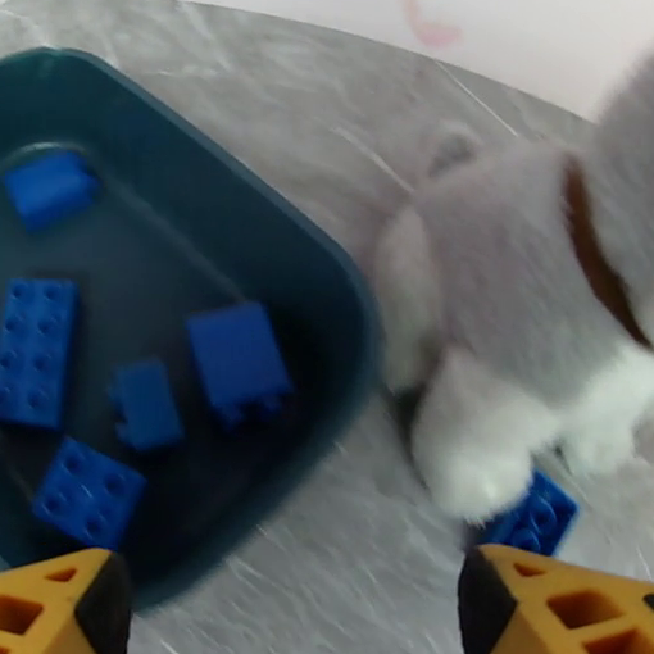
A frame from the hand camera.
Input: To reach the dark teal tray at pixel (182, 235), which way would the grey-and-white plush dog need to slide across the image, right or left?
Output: left
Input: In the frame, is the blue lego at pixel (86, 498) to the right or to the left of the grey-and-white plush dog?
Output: left
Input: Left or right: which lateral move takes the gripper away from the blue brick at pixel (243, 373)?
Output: right
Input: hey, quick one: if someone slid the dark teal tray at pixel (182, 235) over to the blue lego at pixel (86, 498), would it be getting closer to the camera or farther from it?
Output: closer
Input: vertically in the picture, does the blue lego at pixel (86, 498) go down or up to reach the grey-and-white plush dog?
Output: up
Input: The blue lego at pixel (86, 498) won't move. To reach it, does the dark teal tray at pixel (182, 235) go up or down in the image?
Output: down
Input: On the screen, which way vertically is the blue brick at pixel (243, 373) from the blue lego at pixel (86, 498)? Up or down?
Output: up
